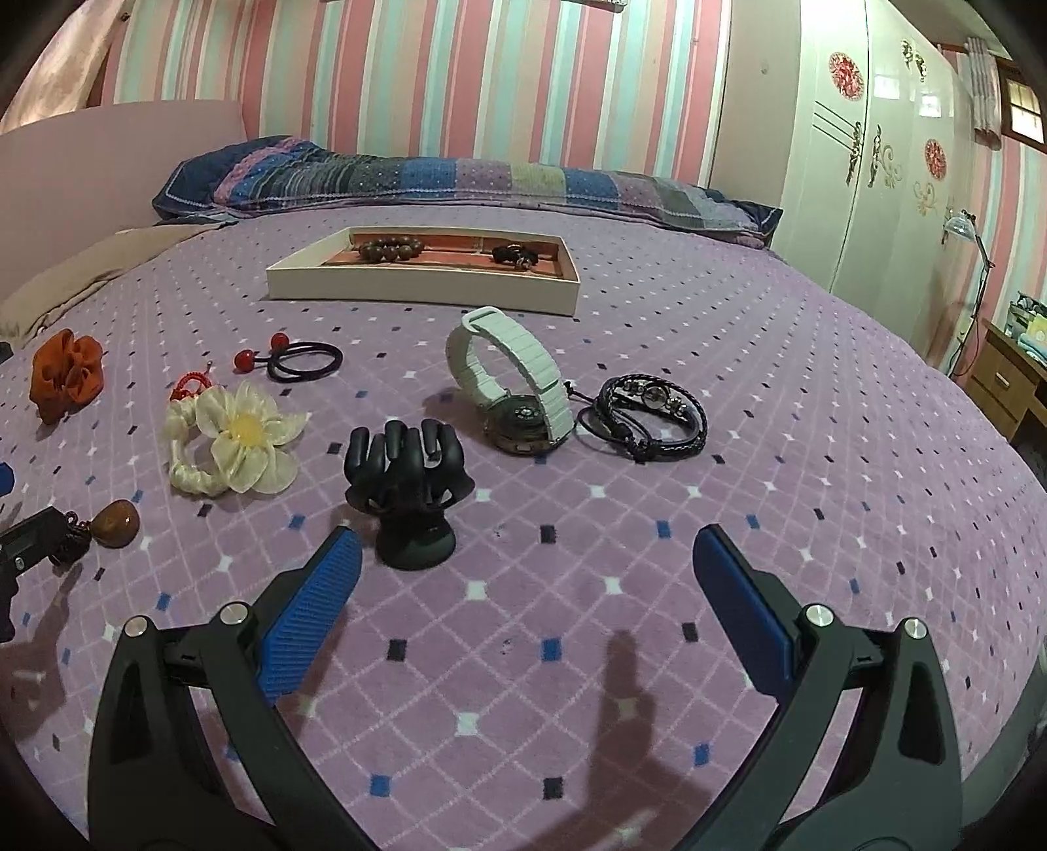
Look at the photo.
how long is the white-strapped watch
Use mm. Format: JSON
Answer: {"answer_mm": 83}
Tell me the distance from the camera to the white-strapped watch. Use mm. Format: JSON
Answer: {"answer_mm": 214}
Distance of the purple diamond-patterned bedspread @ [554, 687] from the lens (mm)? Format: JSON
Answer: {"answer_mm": 113}
